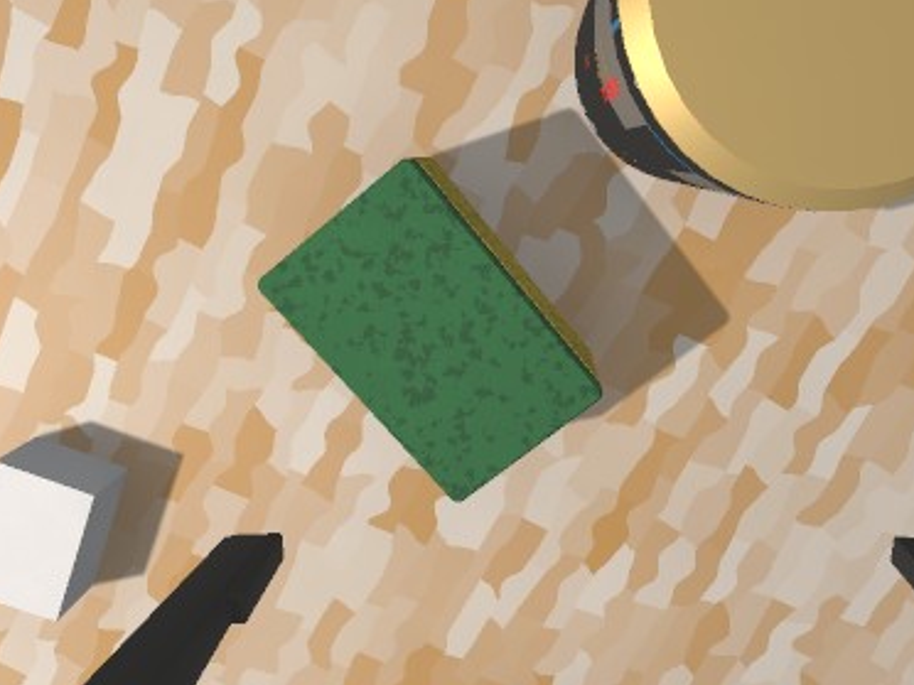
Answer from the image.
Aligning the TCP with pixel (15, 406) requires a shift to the left.
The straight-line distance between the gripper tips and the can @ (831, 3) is 9.3 centimetres.
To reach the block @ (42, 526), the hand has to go left.
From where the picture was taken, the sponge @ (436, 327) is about 18.3 centimetres away.
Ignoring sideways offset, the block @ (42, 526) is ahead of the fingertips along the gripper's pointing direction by 10.1 centimetres.
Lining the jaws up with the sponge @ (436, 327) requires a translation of 3.7 centimetres left and 1.3 centimetres up.
